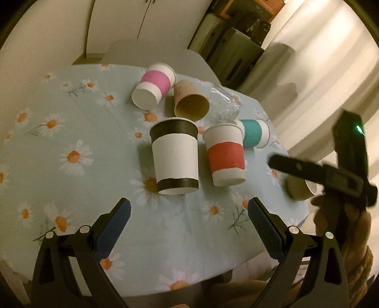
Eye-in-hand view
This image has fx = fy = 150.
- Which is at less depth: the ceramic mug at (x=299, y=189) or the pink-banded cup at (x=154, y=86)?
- The pink-banded cup
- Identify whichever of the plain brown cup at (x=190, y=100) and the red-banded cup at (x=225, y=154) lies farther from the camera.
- The plain brown cup
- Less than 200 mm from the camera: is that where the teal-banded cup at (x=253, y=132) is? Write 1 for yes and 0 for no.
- 0
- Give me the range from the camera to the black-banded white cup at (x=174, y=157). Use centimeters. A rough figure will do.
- 18 cm
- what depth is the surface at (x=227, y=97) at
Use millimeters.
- 297 mm
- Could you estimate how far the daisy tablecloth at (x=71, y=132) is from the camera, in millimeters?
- 182 mm
